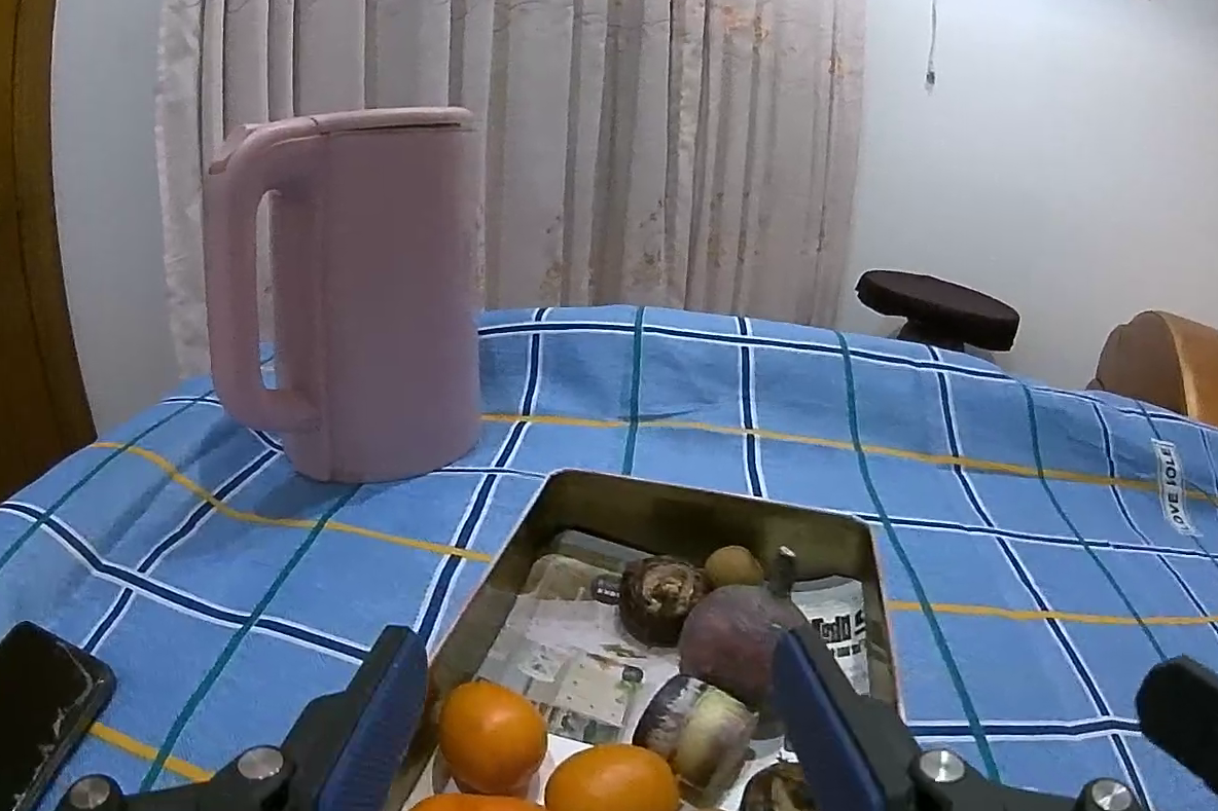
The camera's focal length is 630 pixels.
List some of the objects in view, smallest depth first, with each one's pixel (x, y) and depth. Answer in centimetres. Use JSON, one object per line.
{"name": "orange fruit", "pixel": [493, 740], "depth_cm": 17.6}
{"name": "purple round vegetable", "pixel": [727, 641], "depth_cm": 20.6}
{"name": "small brown potato", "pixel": [730, 564], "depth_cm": 26.9}
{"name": "pink pitcher", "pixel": [374, 212], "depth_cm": 29.5}
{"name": "black stool", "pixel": [940, 314], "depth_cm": 183.8}

